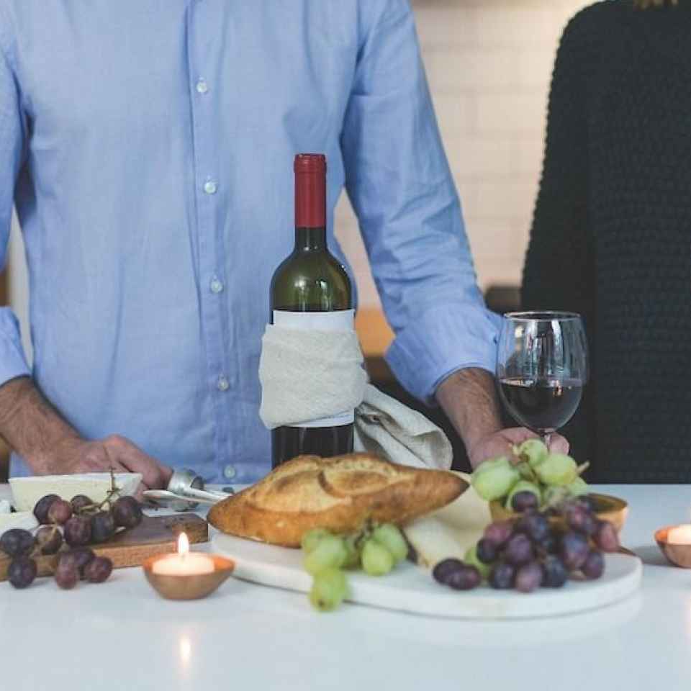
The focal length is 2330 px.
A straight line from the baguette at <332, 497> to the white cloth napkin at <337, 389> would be 24 centimeters long.
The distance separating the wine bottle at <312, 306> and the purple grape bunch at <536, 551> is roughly 50 centimeters.
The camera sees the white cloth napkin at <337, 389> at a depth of 216 centimeters.
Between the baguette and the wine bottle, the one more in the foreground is the baguette.
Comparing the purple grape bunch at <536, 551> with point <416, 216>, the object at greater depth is point <416, 216>.
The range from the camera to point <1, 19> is 247 centimeters.
